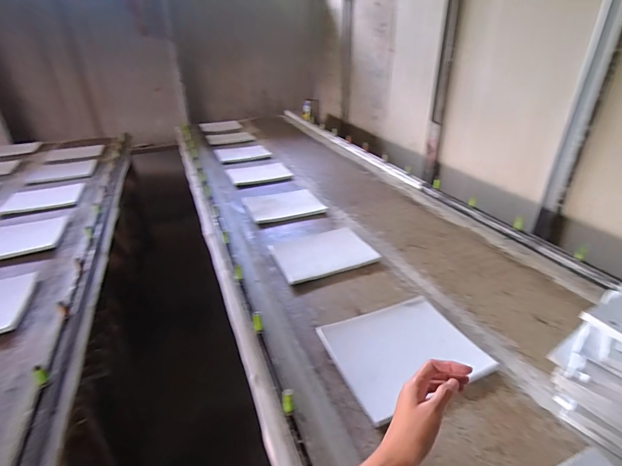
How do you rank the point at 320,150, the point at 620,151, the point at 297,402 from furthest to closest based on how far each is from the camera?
the point at 320,150 > the point at 620,151 > the point at 297,402

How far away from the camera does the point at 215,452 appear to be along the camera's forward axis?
1.29 metres

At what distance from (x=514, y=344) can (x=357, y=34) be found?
92.34 inches

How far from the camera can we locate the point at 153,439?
3.988 ft

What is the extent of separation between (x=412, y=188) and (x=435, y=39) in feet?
3.33

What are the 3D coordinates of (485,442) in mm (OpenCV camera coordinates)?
(273, 327, 533)

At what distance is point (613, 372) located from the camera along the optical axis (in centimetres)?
44.3

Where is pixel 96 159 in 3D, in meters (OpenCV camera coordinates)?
(-1.142, -0.392, 1.814)

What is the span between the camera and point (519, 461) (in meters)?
0.51

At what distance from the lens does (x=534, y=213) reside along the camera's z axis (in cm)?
136.8

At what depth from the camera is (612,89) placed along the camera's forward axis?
108.2 centimetres

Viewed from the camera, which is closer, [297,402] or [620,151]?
[297,402]

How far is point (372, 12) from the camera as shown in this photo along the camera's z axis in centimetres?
219.2

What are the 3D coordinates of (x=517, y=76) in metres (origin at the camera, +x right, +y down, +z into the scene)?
(0.851, -0.647, 1.409)

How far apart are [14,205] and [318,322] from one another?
157.1 cm

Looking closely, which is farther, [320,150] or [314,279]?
[320,150]

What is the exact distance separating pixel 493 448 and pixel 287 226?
0.82m

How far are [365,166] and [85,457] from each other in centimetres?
157.9

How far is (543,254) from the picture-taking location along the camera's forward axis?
985 mm

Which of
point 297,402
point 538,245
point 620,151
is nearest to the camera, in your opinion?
point 297,402

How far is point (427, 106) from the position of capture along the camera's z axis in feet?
6.87

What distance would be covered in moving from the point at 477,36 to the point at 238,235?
1381 mm
